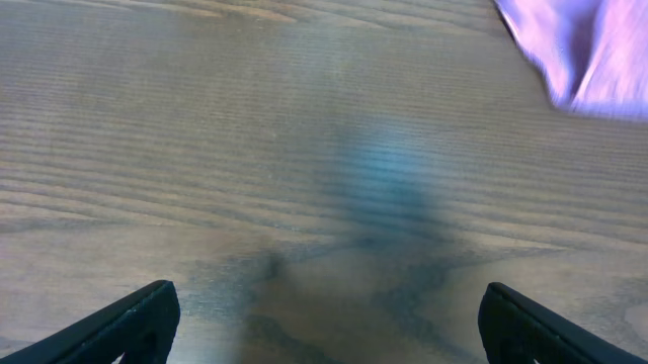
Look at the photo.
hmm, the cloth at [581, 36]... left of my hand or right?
right
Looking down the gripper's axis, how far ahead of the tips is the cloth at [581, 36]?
22.4 centimetres
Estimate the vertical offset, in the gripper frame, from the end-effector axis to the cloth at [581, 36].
6.2 centimetres up
